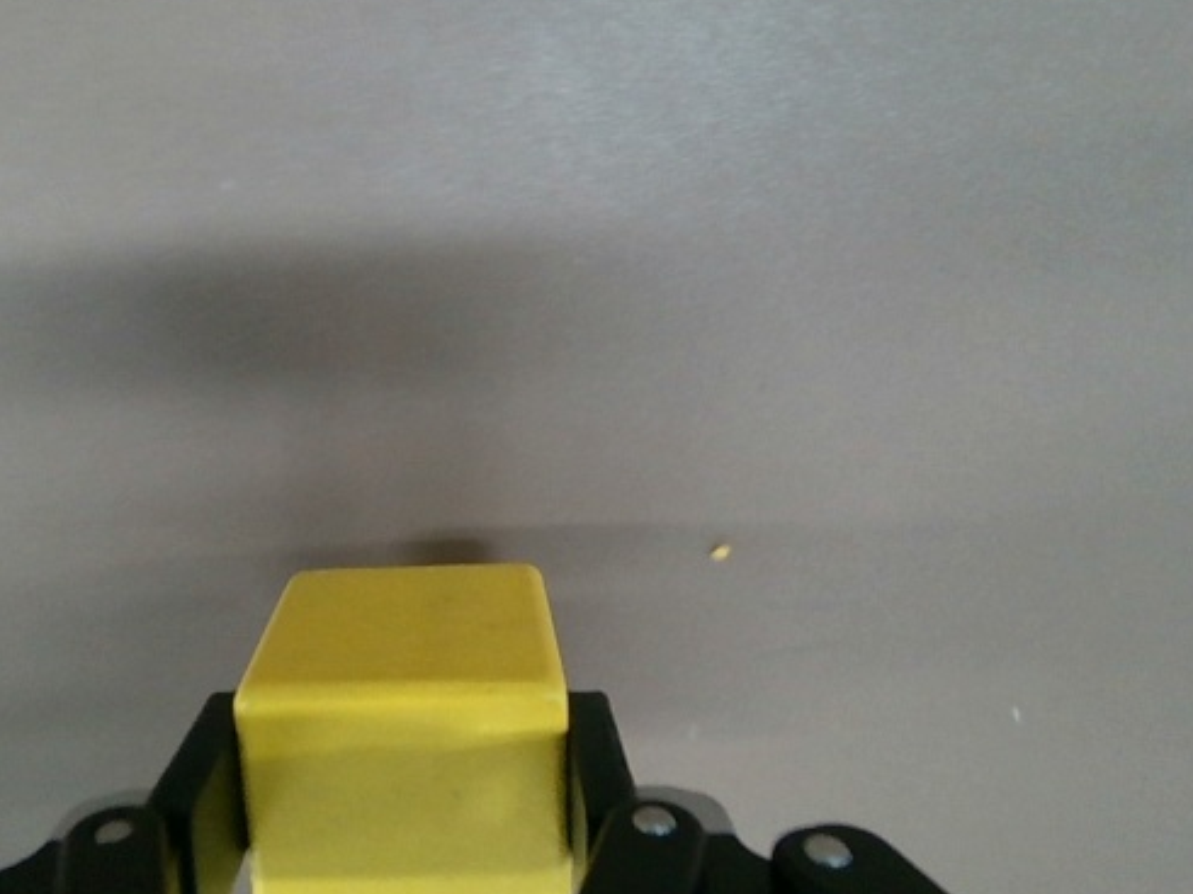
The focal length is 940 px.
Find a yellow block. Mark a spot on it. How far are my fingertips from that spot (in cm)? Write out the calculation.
Where the fingertips would meet: at (408, 737), depth ≈ 16.4 cm
Yellow block: at (402, 696), depth ≈ 13.3 cm
Ahead = object depth - fingertip depth = 13.3 - 16.4 = -3.1 cm
Right of the fingertips ≈ 0.1 cm
Down from the fingertips ≈ -1.7 cm
Distance = sqrt(ahead^2 + right^2 + down^2) = sqrt((-3.1)^2 + 0.1^2 + (-1.7)^2) = 3.5 cm
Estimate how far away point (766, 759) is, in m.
0.218
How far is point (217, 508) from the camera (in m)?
0.205
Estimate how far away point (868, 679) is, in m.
0.214
